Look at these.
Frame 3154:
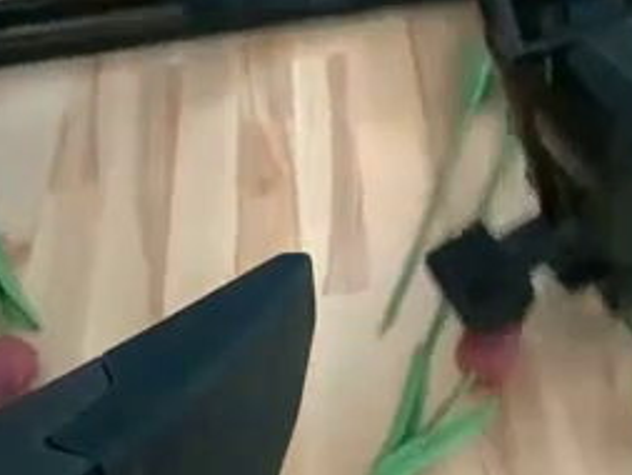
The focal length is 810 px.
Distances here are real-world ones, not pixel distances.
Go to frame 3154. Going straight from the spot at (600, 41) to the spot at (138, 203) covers 387 millimetres.
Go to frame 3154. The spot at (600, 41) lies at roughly 294 millimetres from the camera.
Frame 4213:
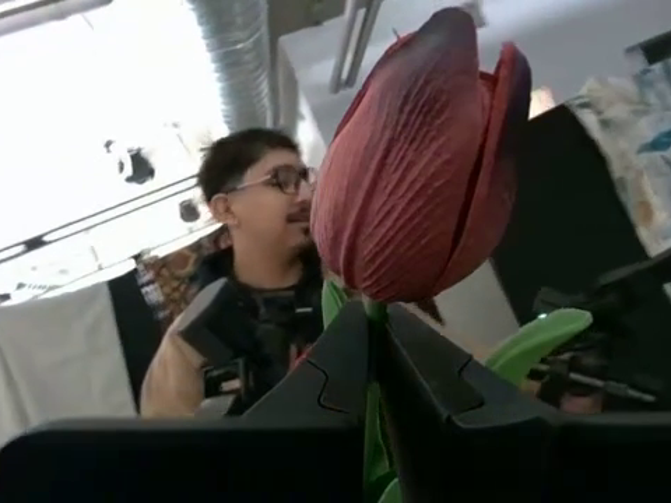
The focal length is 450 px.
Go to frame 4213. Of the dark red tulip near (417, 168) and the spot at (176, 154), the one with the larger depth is the spot at (176, 154).
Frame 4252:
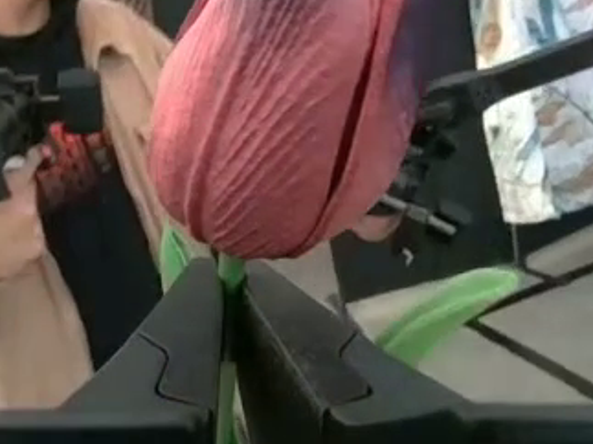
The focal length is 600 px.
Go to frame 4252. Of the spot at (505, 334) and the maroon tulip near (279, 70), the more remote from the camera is the spot at (505, 334).
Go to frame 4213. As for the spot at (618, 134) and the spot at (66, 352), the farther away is the spot at (618, 134).
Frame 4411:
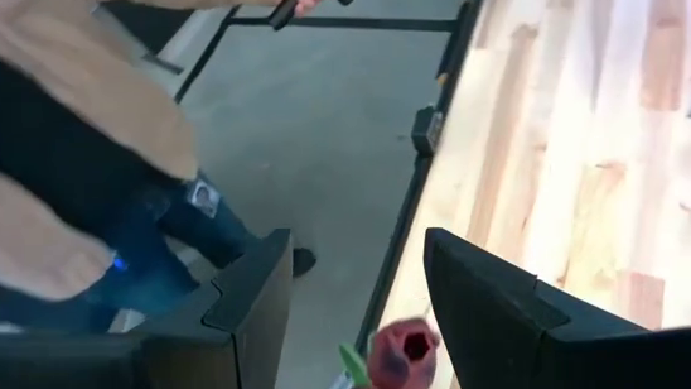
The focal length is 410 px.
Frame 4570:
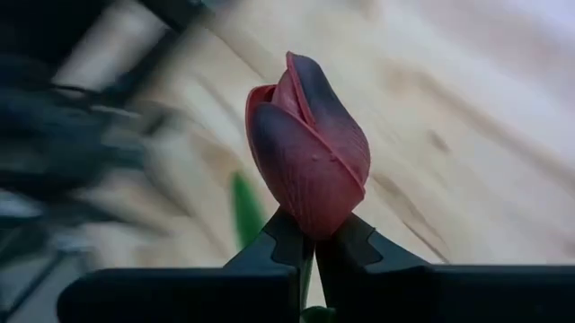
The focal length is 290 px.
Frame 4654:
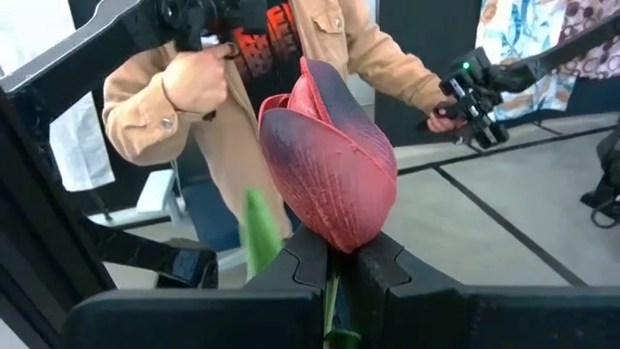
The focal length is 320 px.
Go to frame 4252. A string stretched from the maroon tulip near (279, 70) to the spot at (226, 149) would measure 14 millimetres.
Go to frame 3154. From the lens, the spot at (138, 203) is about 604 millimetres away.
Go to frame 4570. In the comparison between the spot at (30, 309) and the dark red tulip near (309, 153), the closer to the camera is the dark red tulip near (309, 153).
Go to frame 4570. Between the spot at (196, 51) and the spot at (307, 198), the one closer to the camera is the spot at (307, 198).
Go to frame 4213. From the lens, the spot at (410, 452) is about 78 millimetres away.
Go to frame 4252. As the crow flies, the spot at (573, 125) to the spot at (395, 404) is 3068 millimetres.
